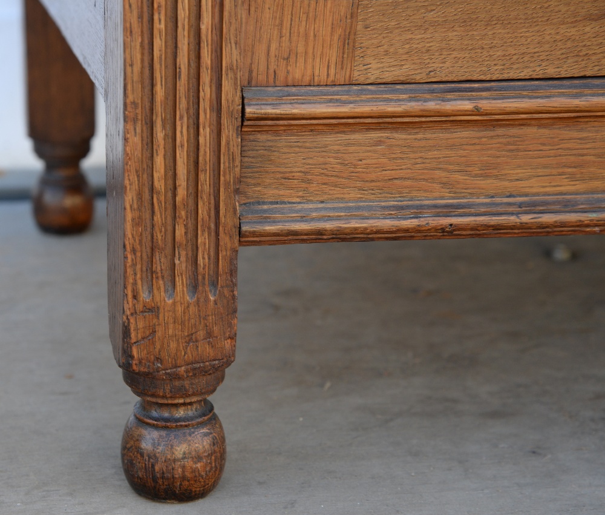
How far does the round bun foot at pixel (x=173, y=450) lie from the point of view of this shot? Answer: Approximately 59.7 centimetres.
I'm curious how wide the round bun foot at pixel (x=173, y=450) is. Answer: Around 5.2 centimetres, I'd say.
